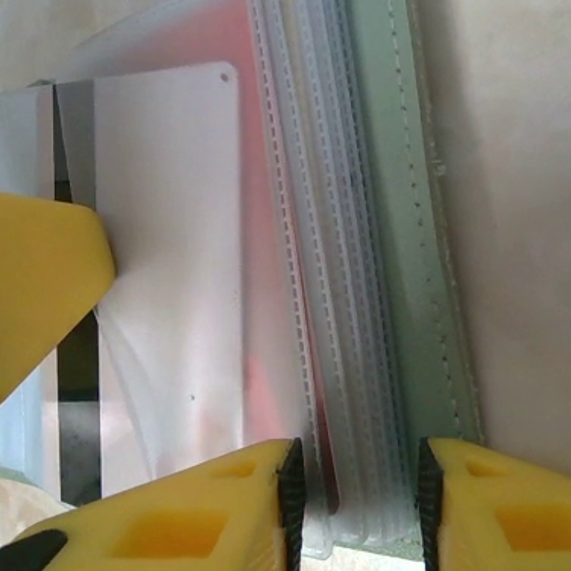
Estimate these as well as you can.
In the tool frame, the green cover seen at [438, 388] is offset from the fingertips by 12 millimeters right, 12 millimeters up and 5 millimeters forward.
